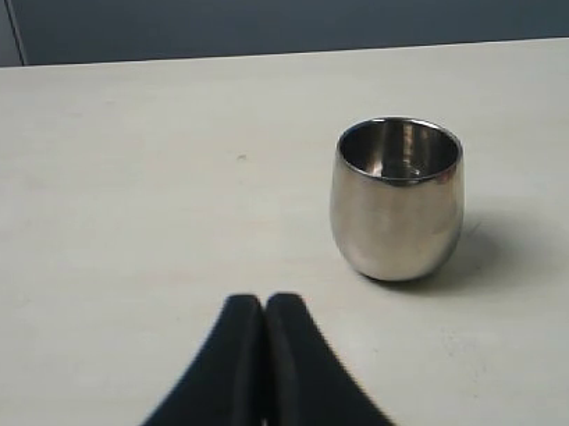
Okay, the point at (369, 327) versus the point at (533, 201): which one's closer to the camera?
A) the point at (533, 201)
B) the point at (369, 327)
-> B
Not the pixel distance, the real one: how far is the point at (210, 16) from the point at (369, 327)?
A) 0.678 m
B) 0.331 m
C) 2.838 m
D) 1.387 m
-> A
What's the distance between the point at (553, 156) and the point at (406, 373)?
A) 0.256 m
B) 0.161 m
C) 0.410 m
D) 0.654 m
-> A
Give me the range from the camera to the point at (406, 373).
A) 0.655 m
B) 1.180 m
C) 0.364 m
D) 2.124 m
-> C
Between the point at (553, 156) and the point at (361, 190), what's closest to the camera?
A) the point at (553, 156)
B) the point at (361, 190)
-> B
